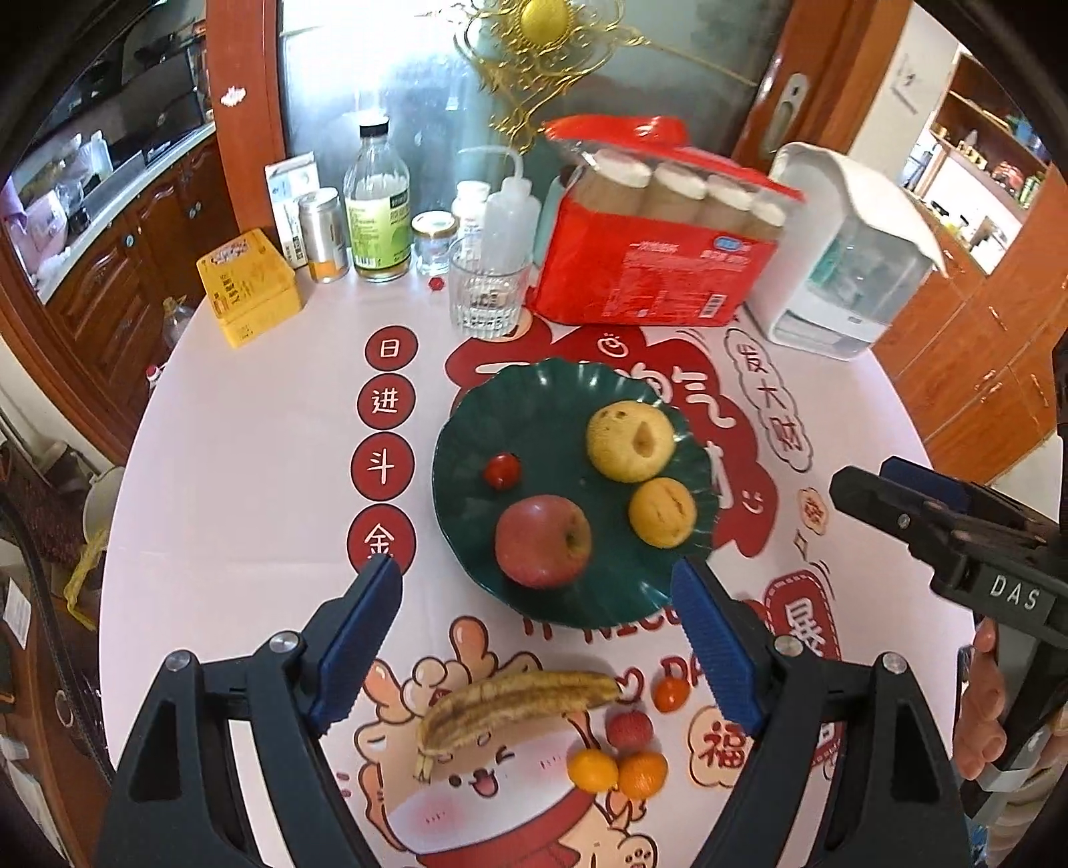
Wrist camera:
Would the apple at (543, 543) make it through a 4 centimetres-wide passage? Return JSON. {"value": false}
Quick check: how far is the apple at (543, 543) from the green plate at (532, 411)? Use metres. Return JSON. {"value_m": 0.143}
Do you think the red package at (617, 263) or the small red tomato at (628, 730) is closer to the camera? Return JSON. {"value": "small red tomato"}
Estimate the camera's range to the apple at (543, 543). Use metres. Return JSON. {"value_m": 0.256}
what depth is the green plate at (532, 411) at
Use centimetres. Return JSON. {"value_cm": 36.4}
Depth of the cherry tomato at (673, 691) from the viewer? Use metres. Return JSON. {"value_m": 0.251}
